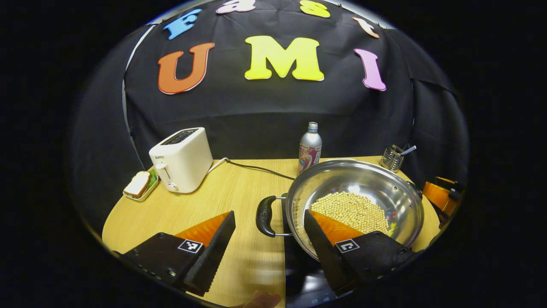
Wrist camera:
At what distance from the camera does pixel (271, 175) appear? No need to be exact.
~42 cm
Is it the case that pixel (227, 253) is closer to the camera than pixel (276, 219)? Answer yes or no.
yes
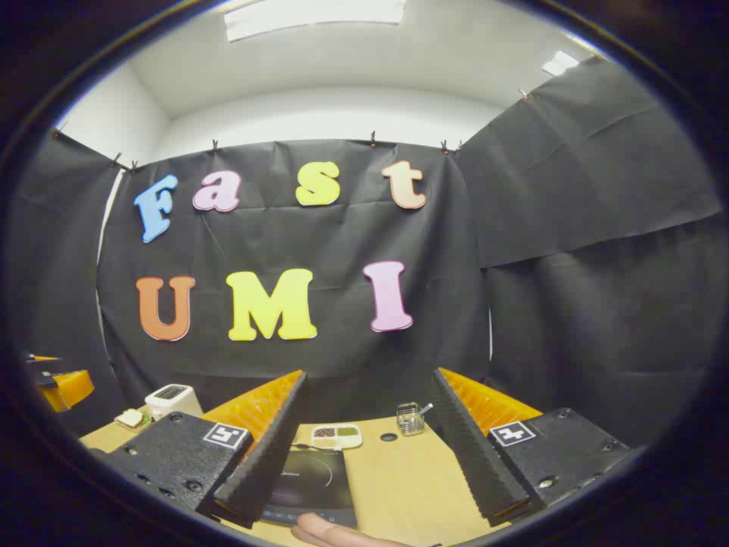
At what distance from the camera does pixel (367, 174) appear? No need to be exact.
~110 cm
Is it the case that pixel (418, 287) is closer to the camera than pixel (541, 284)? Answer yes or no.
no
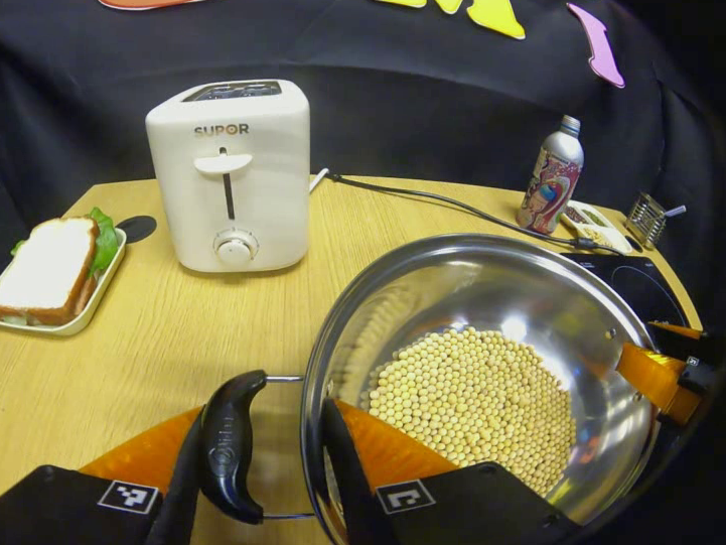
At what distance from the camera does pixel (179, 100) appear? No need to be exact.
~19 cm
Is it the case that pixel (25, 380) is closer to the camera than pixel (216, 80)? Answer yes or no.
yes
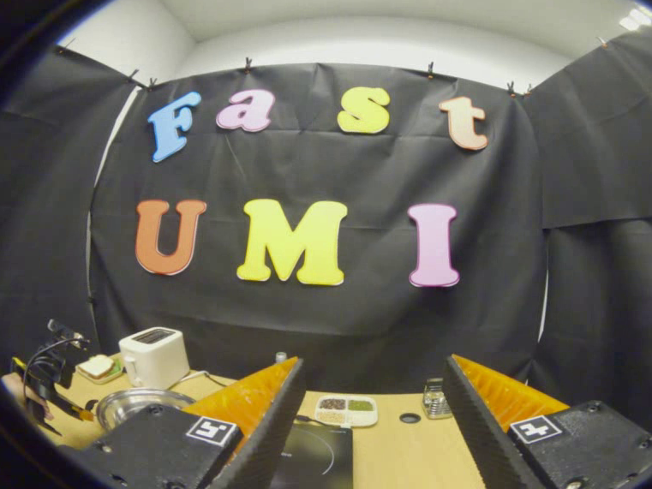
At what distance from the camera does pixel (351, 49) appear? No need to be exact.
~107 cm
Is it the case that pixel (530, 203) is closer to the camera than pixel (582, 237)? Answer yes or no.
no
